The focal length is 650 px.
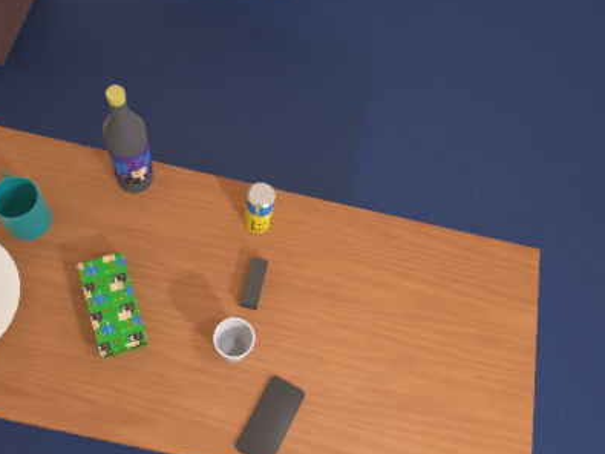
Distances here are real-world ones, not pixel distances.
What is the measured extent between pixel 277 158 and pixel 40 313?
1.289 metres

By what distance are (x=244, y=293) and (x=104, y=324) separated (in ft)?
0.857

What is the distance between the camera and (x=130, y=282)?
4.109ft

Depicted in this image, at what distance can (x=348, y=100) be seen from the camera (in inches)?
98.63

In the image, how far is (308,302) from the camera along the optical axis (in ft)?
4.222

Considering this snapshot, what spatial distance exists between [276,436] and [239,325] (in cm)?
20.8

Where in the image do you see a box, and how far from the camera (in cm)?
(112, 305), 119.5 cm

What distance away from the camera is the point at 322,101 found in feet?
8.161

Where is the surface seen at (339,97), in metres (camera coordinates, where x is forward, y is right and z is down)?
(2.505, 0.141, -0.499)

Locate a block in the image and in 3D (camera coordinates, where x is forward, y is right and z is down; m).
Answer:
[253, 282], at (1.262, -0.095, 0.108)

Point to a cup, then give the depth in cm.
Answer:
(233,339), 123.6 cm

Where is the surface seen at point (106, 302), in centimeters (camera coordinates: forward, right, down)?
(119.6, -36.1, 13.9)

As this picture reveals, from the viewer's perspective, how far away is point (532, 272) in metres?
1.375

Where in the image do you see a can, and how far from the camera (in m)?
(259,207), 1.212 m

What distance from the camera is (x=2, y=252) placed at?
1.231m

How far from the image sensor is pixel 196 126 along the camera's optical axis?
93.59 inches

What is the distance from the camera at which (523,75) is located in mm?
2660
